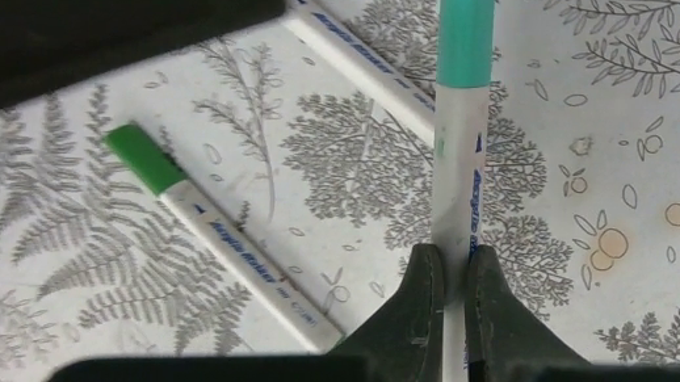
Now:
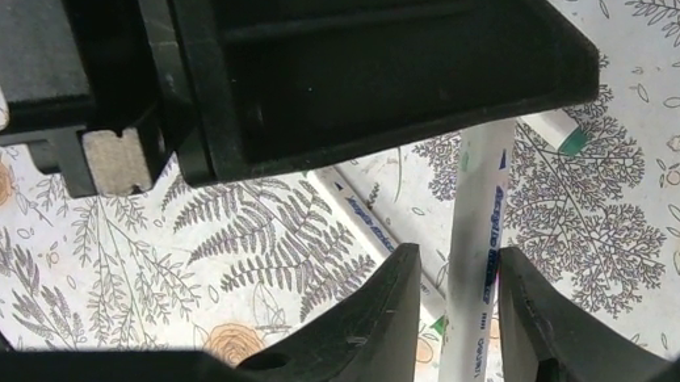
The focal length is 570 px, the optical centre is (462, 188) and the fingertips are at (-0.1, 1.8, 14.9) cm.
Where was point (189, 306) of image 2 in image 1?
[46, 347]
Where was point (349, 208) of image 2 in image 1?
[214, 233]
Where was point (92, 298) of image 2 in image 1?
out of view
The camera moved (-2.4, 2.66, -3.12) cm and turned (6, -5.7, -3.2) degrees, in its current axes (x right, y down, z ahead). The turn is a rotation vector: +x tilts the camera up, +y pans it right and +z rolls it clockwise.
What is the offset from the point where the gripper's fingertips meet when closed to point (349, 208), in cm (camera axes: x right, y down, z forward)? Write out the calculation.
Match in image 1: (214, 233)
Lens distortion: small
Corrected for the turn = (214, 233) rotated by (-6, 5.7, 3.2) degrees = (273, 279)
Shift in x = 273 - 349 = -76 px
Pixels from centre = 273 - 462 = -189 px
Depth = (focal length * move right - pixels from centre * move ahead) / shift = (570 * (-2.4) - (-189) * (-3.12)) / (-76) = (-1368 - 589.68) / (-76) = -1957.68 / (-76) = 25.8 cm
Right of the camera = (x - centre x) * depth / focal length = (349 - 462) * 25.8 / 570 = -5.1 cm
Down from the camera = (y - centre y) * depth / focal length = (208 - 188) * 25.8 / 570 = 0.9 cm
From the fingertips = (right, down, depth) - fingertips = (-5.1, 0.9, 25.8) - (-0.1, 1.8, 14.9) = (-5.0, -0.9, 10.9) cm
Between the fingers? no
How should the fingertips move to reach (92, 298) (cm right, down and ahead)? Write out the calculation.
Match in image 1: out of view, so can't triangulate
Depth ≈ 30.3 cm
Right of the camera ≈ -19.9 cm
Down from the camera ≈ 5.9 cm
From the fingertips = (right, down, depth) - fingertips = (-19.9, 5.9, 30.3) - (-0.1, 1.8, 14.9) = (-19.8, 4.1, 15.4) cm
Between the fingers? no
